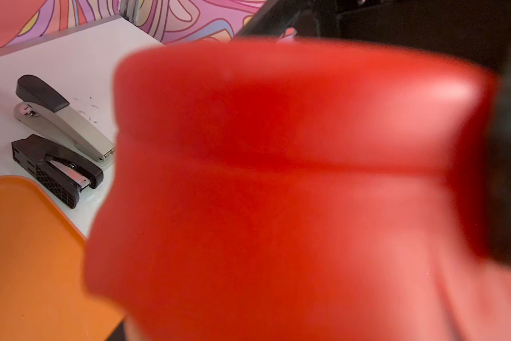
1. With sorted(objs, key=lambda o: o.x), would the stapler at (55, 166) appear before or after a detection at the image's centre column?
before
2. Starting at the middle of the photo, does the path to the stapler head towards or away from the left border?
towards
